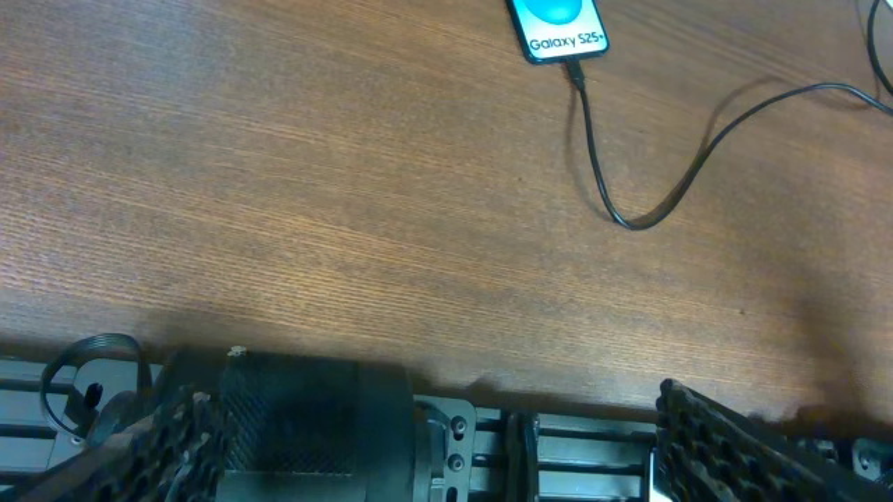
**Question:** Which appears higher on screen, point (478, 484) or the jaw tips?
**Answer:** the jaw tips

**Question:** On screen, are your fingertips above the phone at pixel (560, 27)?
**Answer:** no

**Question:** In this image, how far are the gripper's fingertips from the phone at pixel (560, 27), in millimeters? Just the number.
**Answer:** 346

